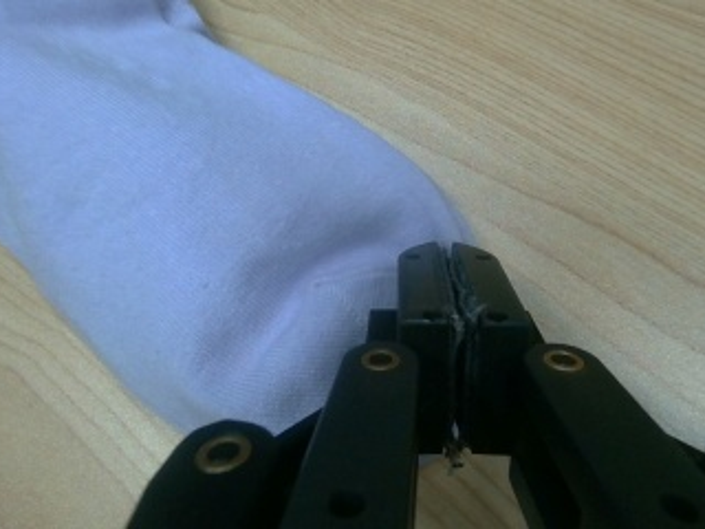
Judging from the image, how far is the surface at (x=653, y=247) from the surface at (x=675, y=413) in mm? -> 39 mm.
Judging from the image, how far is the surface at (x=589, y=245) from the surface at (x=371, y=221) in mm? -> 59 mm.
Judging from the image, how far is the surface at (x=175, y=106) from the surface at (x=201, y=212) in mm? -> 27 mm.
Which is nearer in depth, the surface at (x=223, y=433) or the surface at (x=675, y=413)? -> The surface at (x=223, y=433).
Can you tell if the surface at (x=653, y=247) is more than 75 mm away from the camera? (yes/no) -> Yes.
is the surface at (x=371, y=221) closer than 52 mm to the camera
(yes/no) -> No.
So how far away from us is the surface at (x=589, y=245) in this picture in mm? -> 115 mm.
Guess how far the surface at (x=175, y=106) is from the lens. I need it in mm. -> 104 mm.
